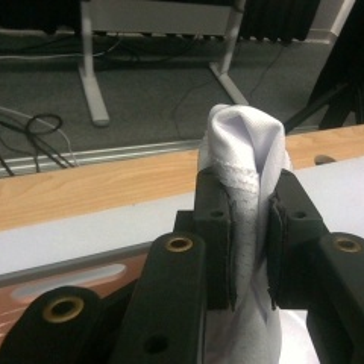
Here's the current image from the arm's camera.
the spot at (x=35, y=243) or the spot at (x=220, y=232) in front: the spot at (x=220, y=232)
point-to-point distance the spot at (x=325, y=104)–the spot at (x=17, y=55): 157.6 cm
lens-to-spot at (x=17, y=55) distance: 175.1 cm
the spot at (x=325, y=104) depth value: 157.7 cm
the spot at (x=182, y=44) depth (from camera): 213.7 cm
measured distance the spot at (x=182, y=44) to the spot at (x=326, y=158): 180.4 cm
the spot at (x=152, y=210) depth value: 40.7 cm
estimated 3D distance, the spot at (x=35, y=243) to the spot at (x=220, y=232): 32.5 cm
